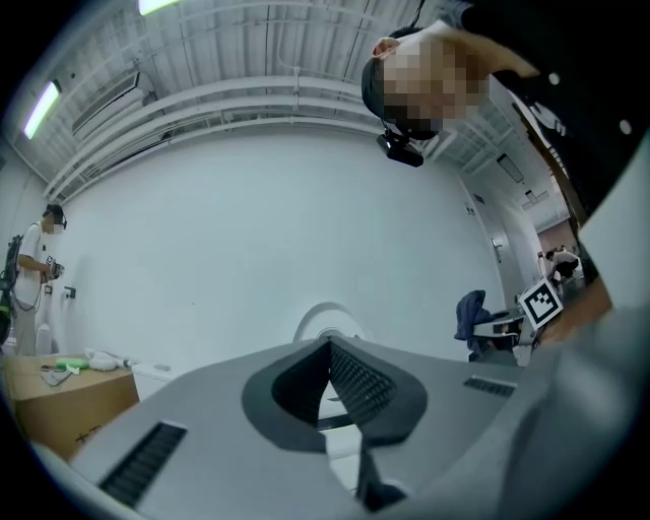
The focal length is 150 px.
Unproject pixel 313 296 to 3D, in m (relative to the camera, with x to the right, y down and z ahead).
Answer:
(-0.057, 0.177, 0.755)

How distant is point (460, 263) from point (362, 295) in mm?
982

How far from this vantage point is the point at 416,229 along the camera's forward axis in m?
1.030

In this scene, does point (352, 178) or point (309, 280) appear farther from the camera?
point (352, 178)

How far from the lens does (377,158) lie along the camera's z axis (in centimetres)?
120.9

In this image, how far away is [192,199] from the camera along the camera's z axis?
0.789m

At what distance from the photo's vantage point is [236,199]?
0.842m

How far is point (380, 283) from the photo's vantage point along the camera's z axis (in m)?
0.844

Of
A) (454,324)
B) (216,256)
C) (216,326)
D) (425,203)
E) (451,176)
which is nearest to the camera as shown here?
(216,326)

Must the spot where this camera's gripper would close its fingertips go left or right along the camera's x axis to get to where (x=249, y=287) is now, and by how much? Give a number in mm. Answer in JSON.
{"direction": "left", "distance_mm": 382}

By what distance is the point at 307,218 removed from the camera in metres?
0.881

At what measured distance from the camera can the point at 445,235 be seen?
1.086 meters

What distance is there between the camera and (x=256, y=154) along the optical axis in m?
0.984

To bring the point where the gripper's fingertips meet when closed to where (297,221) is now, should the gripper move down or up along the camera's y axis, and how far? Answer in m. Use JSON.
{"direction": "up", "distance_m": 0.282}

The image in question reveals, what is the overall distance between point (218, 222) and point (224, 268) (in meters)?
0.290

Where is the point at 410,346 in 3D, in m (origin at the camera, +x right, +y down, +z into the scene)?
(0.508, 0.507, 0.762)

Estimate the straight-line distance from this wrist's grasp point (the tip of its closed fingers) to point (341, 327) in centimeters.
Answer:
59.0

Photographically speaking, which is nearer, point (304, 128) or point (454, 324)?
point (454, 324)

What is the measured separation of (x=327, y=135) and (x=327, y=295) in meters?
1.413

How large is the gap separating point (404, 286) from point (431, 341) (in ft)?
1.348

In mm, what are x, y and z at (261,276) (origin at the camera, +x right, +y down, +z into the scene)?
(-318, 80, 736)

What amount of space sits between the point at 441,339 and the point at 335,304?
804 millimetres

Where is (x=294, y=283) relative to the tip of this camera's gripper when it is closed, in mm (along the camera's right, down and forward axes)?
(-162, 62, 646)

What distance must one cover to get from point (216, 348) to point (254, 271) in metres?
0.431

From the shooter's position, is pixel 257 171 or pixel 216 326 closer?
pixel 216 326

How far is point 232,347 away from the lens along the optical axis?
604 millimetres

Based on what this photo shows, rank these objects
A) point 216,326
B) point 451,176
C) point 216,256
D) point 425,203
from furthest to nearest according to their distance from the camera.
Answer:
1. point 451,176
2. point 425,203
3. point 216,256
4. point 216,326
